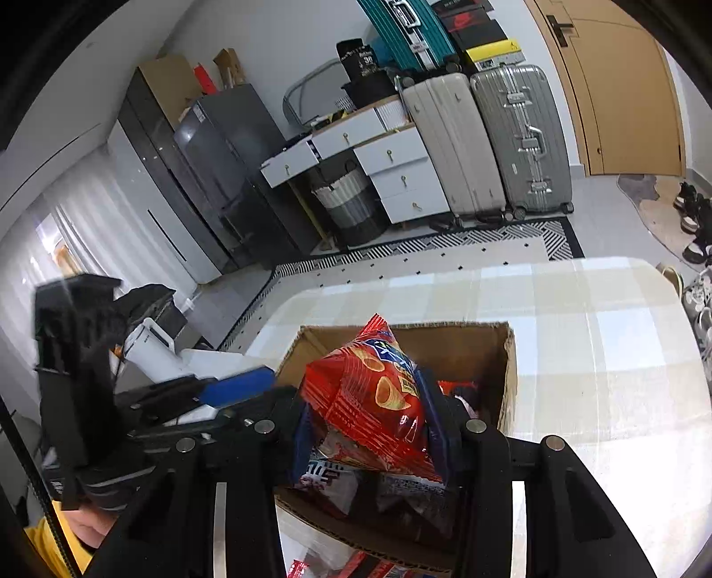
Please report the distance between the lens and the surface at x=286, y=213. Answer in meters. Digits only. -> 1.96
Please report the distance between the lens and the surface at x=176, y=214. Answer in meters. Digits only. -> 2.45
Please report the distance between the lens and the surface at x=242, y=97. Answer in meters. Digits only. -> 1.53
Please report the distance between the lens and the surface at x=189, y=387. Answer in meters. Digits only. -> 0.15
